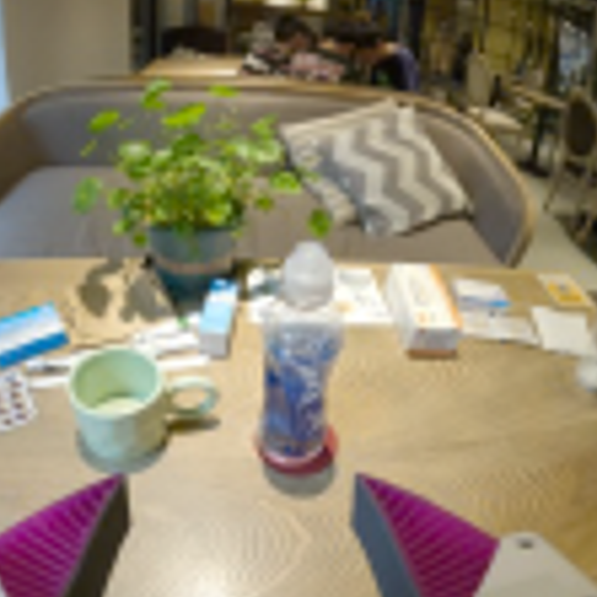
[INFO] camera depth of the spot at pixel x=535, y=244: 109.1 in
[INFO] point-to-point distance the spot at pixel x=422, y=325–the spot at pixel x=352, y=357: 4.1 in
[INFO] the light wooden rectangular table at x=449, y=459 depth (from camera): 19.8 in
